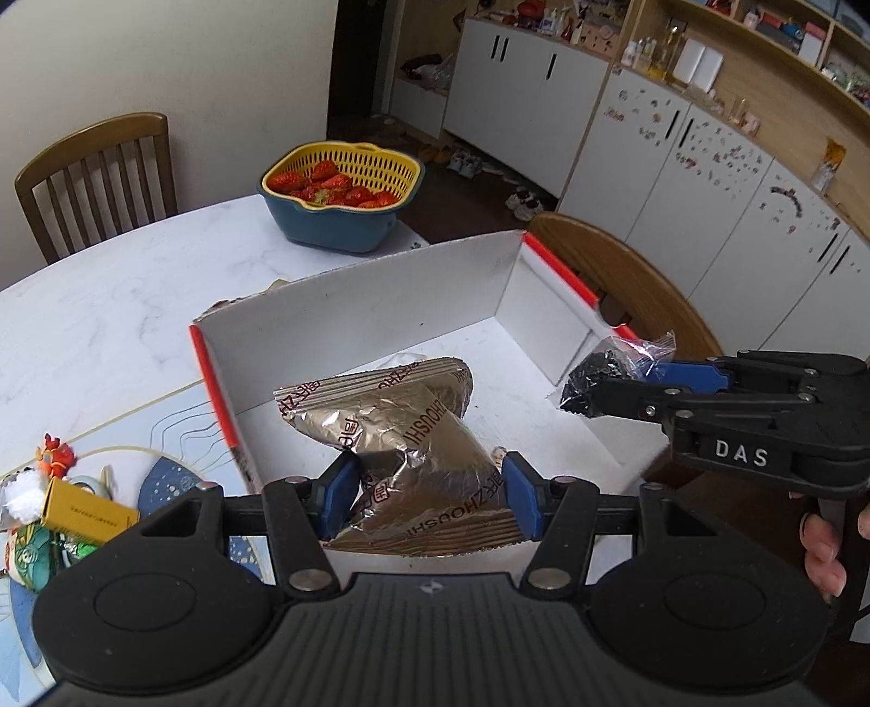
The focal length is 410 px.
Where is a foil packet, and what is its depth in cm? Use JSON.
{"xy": [433, 492], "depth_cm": 12.5}
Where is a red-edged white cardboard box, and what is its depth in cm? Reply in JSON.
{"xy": [493, 300], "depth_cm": 40.2}
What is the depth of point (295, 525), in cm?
7.8
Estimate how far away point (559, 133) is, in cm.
175.7
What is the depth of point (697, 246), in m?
1.44
